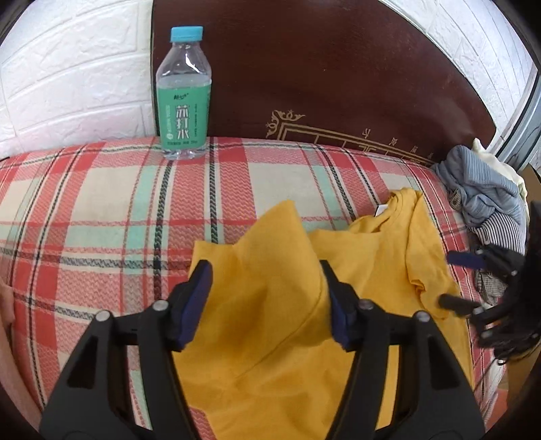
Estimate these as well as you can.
real distance the surface at (276, 98) to the surface at (300, 134): 7cm.
yellow shirt position in the image: (365, 257)
